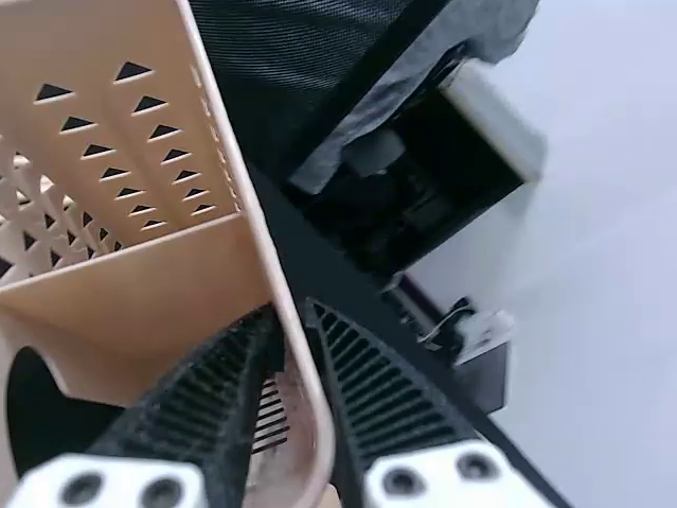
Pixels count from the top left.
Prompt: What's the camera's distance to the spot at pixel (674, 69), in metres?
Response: 1.37 m.

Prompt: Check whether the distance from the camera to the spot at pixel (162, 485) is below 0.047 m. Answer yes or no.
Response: No.

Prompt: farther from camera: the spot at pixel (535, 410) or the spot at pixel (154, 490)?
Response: The spot at pixel (535, 410).

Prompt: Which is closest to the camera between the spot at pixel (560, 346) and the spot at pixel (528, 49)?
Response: The spot at pixel (560, 346).

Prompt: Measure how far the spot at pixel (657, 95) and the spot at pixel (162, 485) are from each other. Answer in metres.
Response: 1.72 m.

